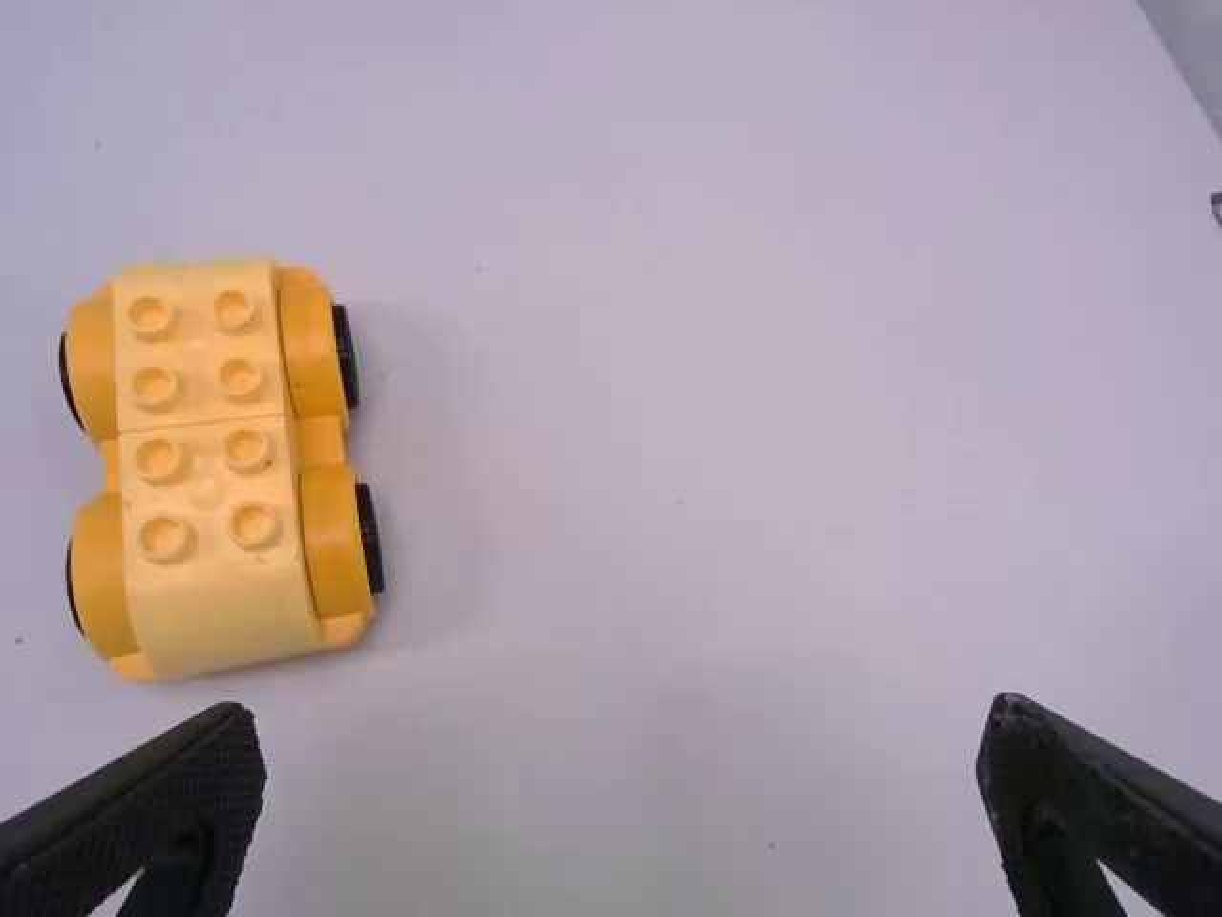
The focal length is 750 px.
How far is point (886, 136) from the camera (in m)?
0.282
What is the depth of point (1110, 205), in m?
0.302
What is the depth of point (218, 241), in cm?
20.7
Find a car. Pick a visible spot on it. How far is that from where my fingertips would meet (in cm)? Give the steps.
Where the fingertips would meet: at (618, 742), depth ≈ 9.5 cm
Car: at (216, 480), depth ≈ 15.0 cm
Forward = object depth - fingertip depth = 15.0 - 9.5 = 5.5 cm
Right of the fingertips ≈ -8.0 cm
Down from the fingertips ≈ -3.2 cm
Total distance = √(forward² + right² + down²) = √(5.5² + (-8.0)² + (-3.2)²) = 10.2 cm
